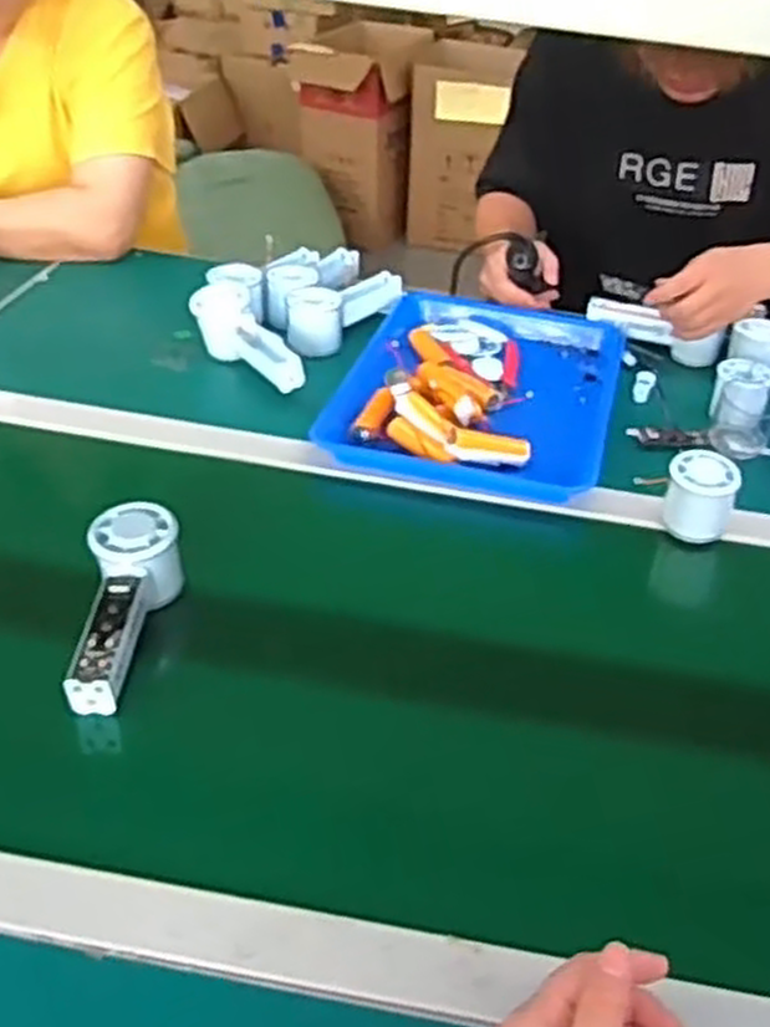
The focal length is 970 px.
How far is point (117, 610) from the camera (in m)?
0.633
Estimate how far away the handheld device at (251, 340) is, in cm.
94.6
